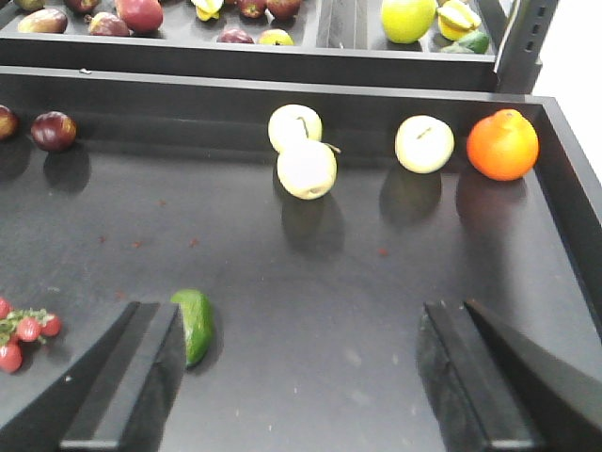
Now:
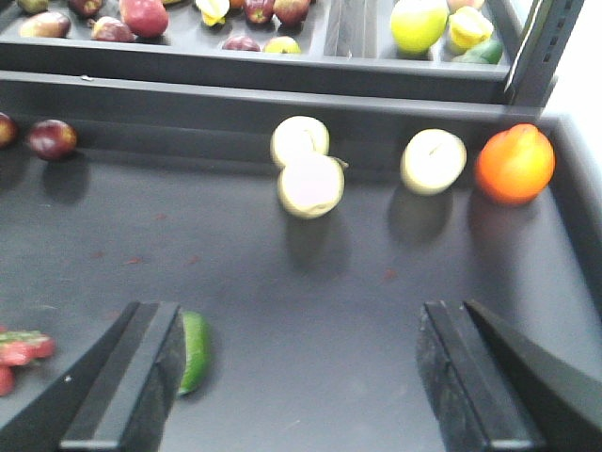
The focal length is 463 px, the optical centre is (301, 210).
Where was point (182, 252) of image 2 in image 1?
[182, 236]
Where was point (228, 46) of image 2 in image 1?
[222, 39]
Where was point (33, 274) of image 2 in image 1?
[38, 258]
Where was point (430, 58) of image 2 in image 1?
[419, 49]
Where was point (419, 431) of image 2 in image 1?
[412, 396]
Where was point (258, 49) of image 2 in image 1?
[251, 41]
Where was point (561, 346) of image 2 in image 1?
[546, 316]
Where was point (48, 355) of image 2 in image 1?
[54, 334]
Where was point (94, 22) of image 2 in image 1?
[91, 17]
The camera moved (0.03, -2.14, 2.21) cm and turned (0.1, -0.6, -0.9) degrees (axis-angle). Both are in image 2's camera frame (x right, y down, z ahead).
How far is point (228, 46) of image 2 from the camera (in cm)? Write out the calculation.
Match in image 1: (222, 39)
Lens distortion: small
Corrected for the turn = (222, 39) rotated by (-0.1, 0.6, 0.9) degrees = (230, 39)
Parallax in y = 39 − 46 = -7 px, too small to triangulate
Depth by eye ≈ 84.1 cm
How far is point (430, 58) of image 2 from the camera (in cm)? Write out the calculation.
Match in image 1: (419, 49)
Lens distortion: small
Corrected for the turn = (419, 49) rotated by (-0.1, 0.6, 0.9) degrees = (427, 51)
Parallax in y = 51 − 58 = -7 px, too small to triangulate
Depth by eye ≈ 92.8 cm
